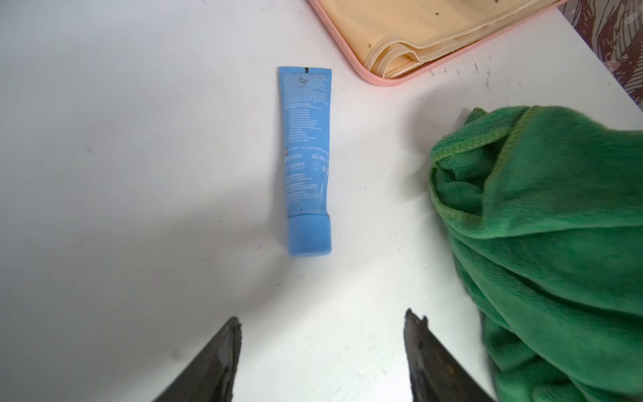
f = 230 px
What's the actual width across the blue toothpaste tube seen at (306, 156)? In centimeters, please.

roughly 3.1 cm

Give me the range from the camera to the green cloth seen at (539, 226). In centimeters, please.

I'd say 11.5 cm.

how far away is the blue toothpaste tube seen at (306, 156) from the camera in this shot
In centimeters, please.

15.6 cm.

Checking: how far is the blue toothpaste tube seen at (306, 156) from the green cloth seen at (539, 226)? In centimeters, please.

Roughly 13.5 cm.

